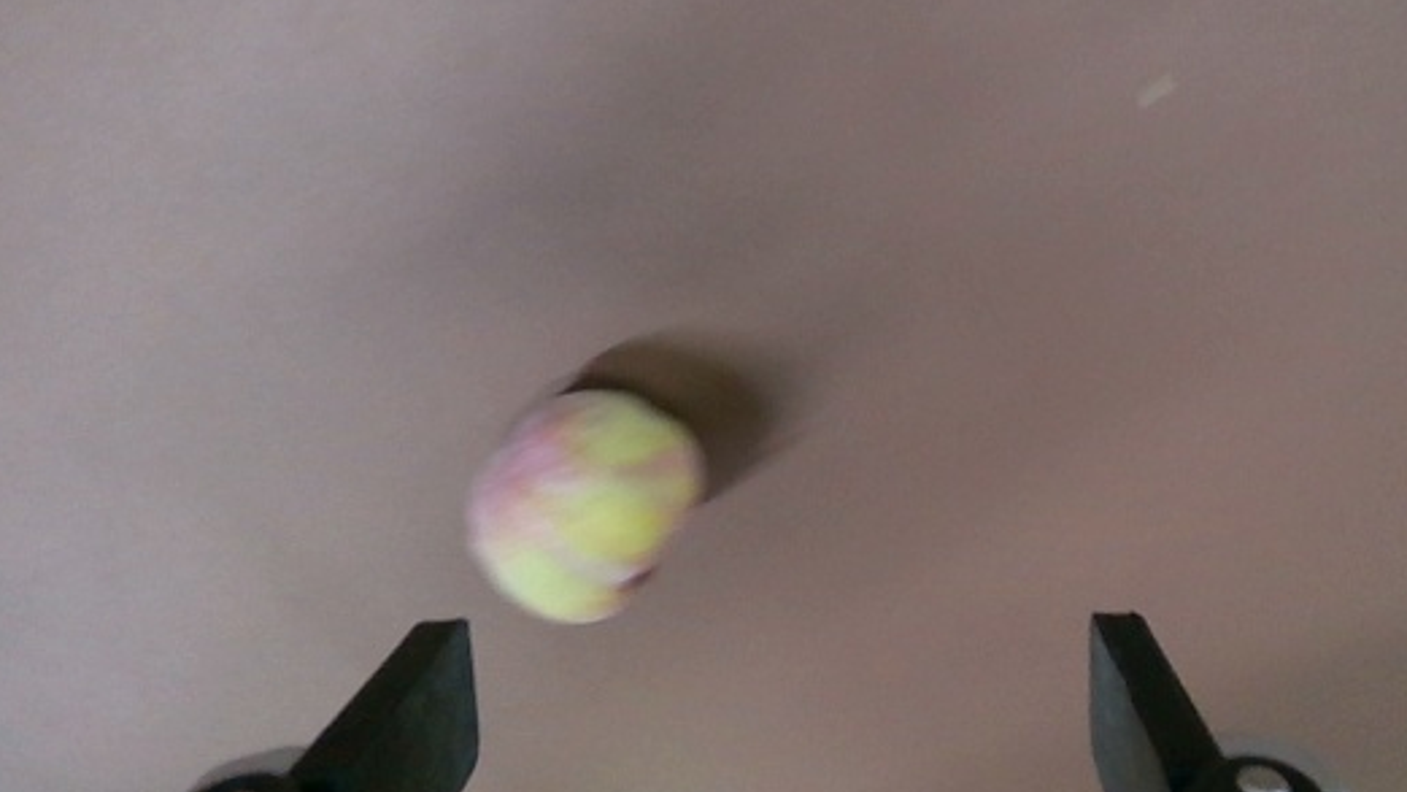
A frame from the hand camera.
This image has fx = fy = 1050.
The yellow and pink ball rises 71mm from the work surface.
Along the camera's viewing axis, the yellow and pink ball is 333mm out.
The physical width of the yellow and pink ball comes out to 65mm.
